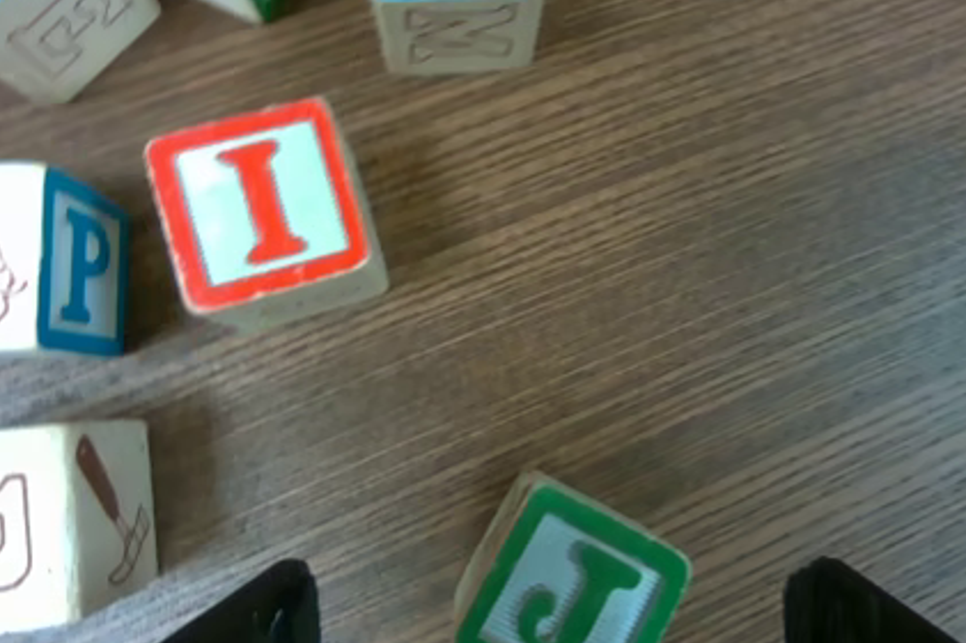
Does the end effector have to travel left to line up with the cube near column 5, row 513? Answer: Yes
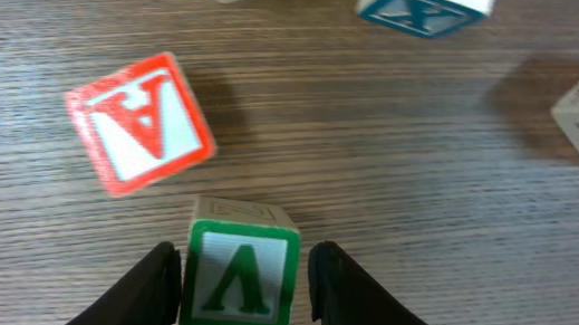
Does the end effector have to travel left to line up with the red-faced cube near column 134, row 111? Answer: Yes
